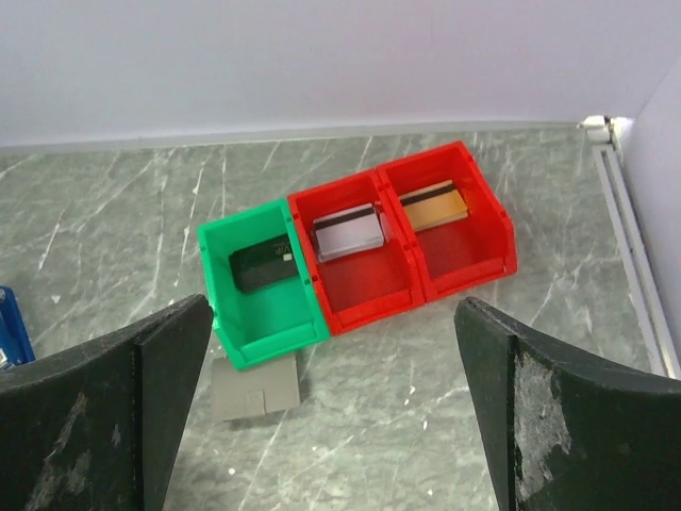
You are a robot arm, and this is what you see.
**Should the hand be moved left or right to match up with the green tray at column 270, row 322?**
Aligning the TCP with the green tray at column 270, row 322 requires a shift to the left.

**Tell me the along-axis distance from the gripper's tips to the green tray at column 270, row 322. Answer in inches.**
Along the gripper's pointing direction, the green tray at column 270, row 322 lies ahead of the fingertips by 7.6 in.

